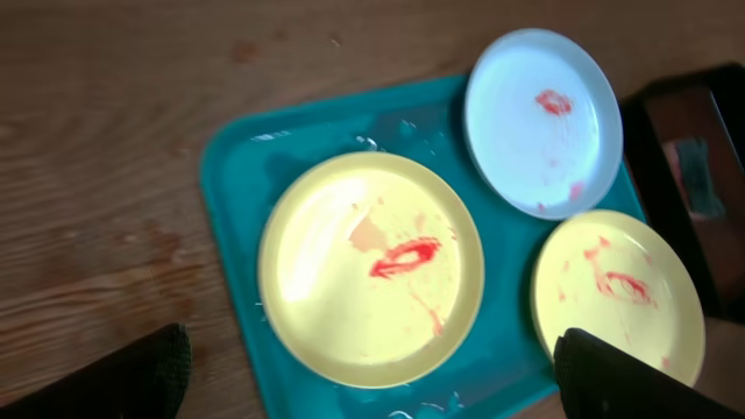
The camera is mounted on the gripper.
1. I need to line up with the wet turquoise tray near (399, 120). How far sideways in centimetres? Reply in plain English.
Lining my fingers up with the wet turquoise tray takes a sideways move of 2.3 cm to the right.
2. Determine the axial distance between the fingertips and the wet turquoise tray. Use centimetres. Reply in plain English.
Along the gripper's pointing direction, the wet turquoise tray lies ahead of the fingertips by 28.2 cm.
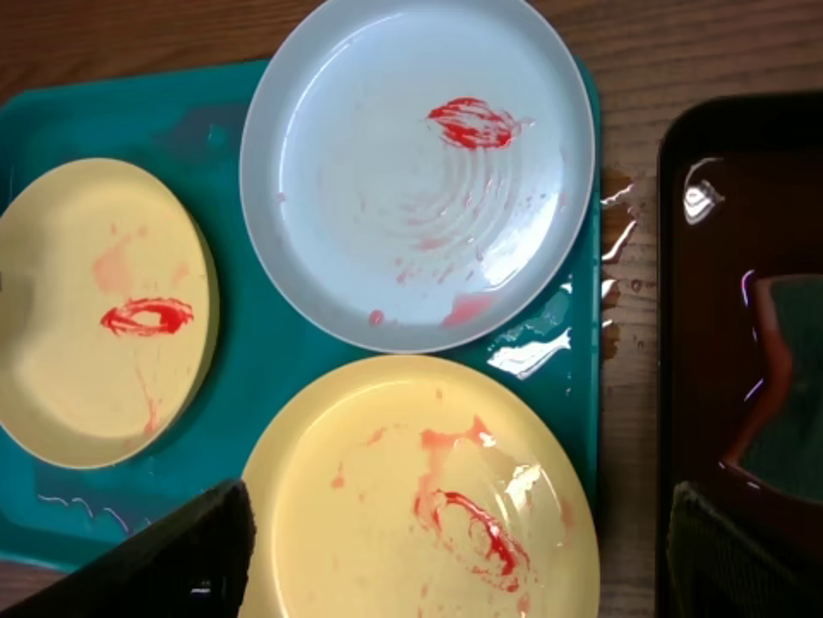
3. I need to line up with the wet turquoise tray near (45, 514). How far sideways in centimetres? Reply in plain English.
Lining my fingers up with the wet turquoise tray takes a sideways move of 27.1 cm to the left.
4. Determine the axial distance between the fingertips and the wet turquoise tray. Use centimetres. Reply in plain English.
Along the gripper's pointing direction, the wet turquoise tray lies ahead of the fingertips by 19.7 cm.
